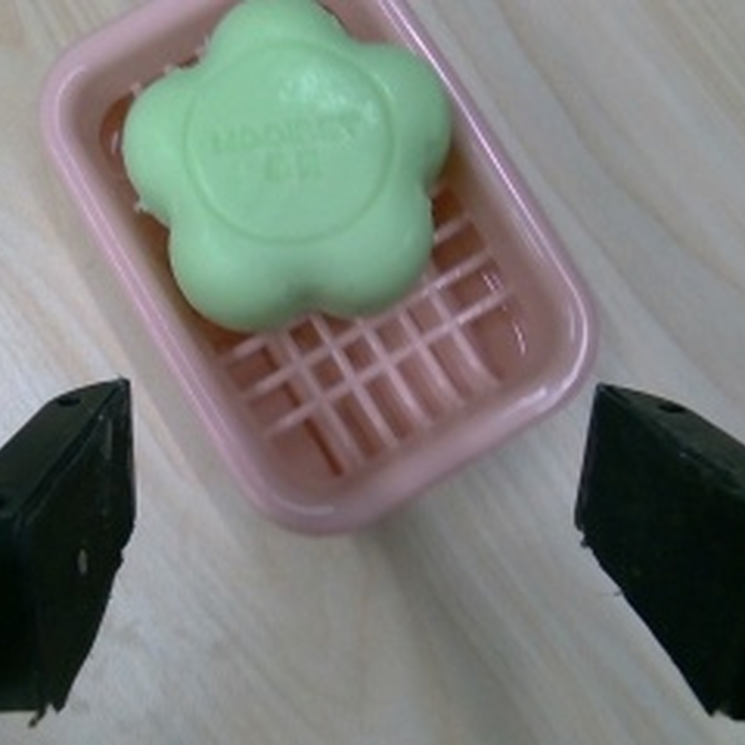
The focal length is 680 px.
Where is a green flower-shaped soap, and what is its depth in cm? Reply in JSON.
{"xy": [284, 141], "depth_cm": 12.4}
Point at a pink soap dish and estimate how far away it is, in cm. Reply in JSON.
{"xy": [349, 408], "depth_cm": 15.7}
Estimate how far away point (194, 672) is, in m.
0.169
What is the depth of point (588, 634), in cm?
16.6
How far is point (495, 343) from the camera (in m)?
0.156
